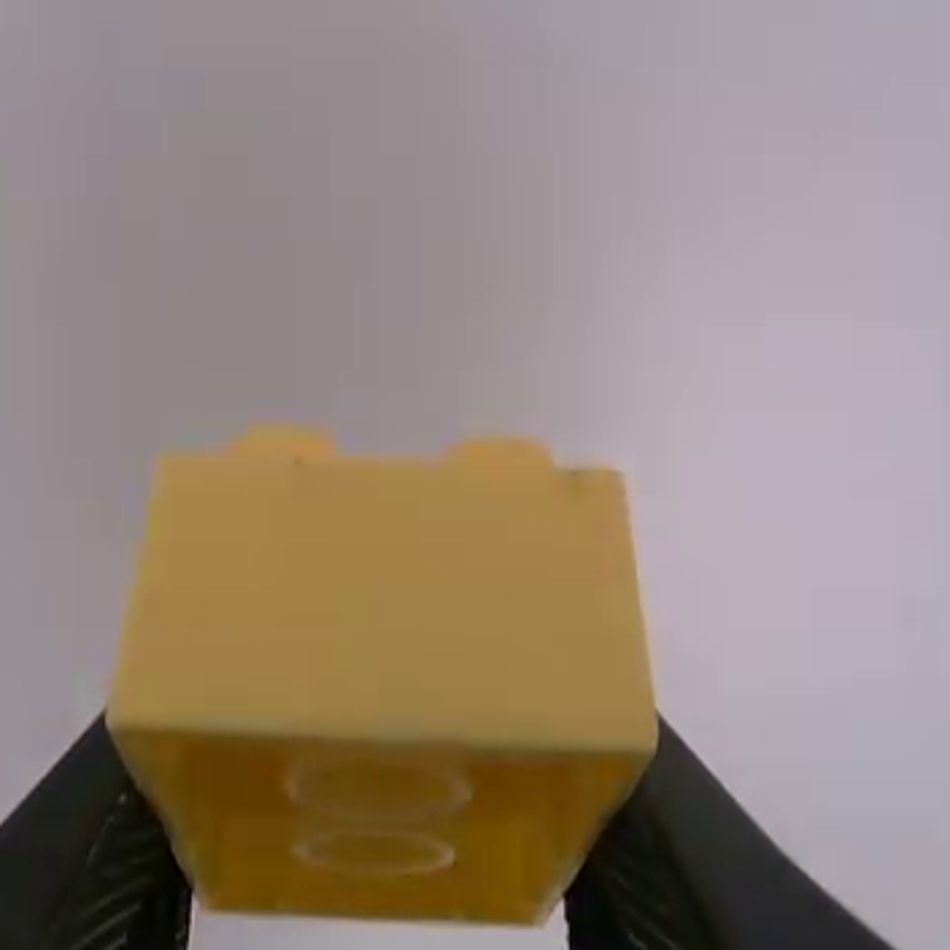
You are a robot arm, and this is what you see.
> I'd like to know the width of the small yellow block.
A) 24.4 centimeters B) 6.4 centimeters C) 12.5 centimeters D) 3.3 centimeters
D
